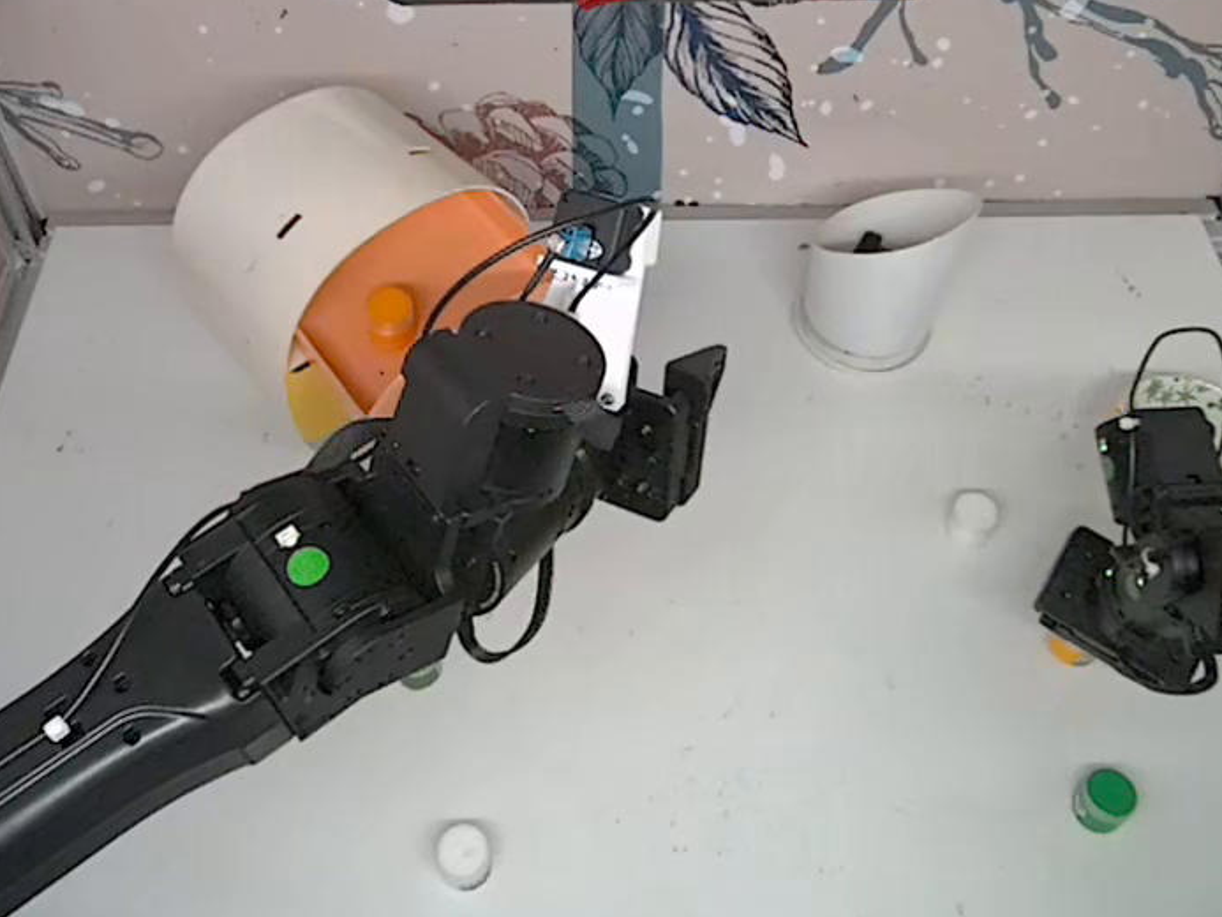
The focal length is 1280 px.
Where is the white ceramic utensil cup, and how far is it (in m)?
(871, 270), 1.054 m
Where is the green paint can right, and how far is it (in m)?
(1106, 797), 0.842 m
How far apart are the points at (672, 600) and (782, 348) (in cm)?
27.6
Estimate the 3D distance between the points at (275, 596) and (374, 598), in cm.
3.6
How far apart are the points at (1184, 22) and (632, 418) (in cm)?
84.0
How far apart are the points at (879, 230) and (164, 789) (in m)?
0.819
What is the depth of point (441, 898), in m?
0.831
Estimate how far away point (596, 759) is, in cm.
88.3
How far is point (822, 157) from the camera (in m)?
1.233
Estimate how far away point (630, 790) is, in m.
0.875
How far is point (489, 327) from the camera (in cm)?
47.7
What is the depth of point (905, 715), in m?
0.916
